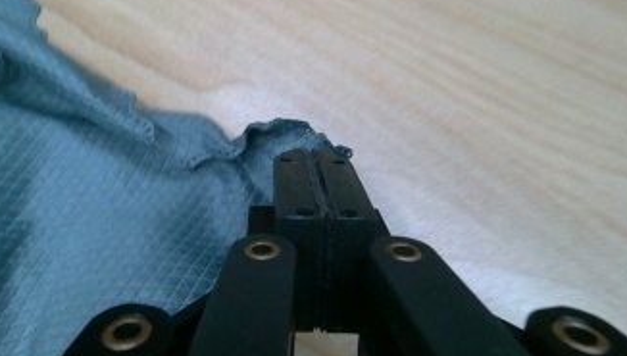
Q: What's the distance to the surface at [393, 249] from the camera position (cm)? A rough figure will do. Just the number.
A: 8
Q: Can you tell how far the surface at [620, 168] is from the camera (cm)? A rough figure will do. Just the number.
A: 13
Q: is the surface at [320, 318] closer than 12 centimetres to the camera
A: yes
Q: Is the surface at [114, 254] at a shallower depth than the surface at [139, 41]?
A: yes
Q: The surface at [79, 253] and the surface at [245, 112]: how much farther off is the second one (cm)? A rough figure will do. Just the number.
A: 3
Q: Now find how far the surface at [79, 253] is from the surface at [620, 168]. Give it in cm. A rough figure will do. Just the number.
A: 15
